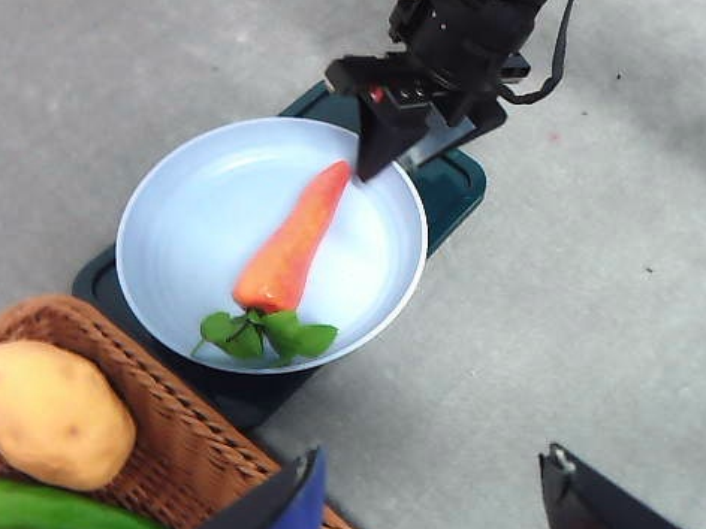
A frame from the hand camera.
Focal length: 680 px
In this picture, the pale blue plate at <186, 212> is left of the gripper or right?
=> left
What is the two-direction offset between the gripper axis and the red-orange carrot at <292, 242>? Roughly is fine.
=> left: 94 mm, down: 29 mm
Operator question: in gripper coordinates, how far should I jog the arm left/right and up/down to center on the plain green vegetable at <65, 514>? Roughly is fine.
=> left: 193 mm, down: 142 mm
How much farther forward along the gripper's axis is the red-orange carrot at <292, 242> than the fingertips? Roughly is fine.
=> 327 mm
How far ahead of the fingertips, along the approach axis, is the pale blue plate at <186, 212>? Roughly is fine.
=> 376 mm
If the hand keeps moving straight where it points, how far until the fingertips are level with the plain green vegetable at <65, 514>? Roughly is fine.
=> 193 mm
